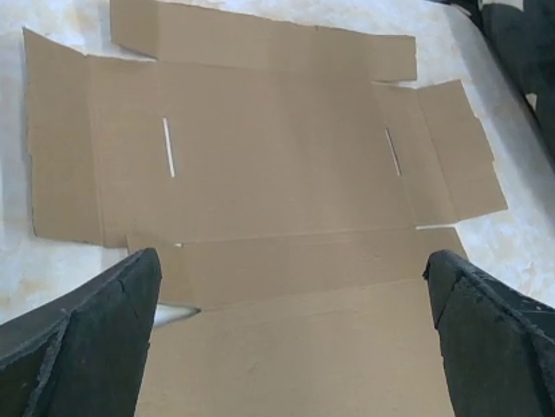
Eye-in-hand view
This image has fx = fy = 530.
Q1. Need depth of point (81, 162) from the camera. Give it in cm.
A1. 42.9 centimetres

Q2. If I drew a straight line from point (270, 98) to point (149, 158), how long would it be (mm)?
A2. 151 millimetres

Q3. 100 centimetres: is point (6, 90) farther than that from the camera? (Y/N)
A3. N

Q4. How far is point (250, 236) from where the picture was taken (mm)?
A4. 470 millimetres

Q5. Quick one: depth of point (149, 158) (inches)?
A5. 18.0 inches

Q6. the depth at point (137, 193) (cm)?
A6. 44.0 centimetres

